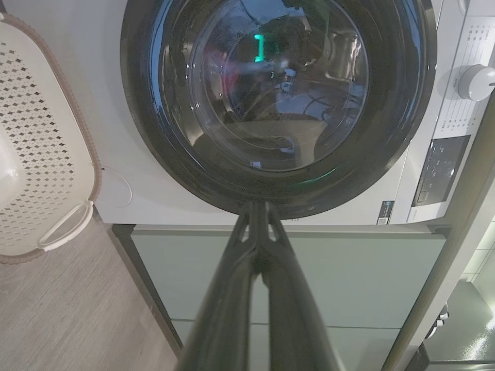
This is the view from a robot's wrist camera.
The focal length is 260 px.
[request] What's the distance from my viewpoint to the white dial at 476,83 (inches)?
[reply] Close to 15.4 in.
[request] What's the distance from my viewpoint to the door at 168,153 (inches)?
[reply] Close to 18.2 in.
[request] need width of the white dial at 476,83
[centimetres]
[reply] That'd be about 5.9 cm.
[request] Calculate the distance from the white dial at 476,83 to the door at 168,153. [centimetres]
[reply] That's roughly 52.8 cm.
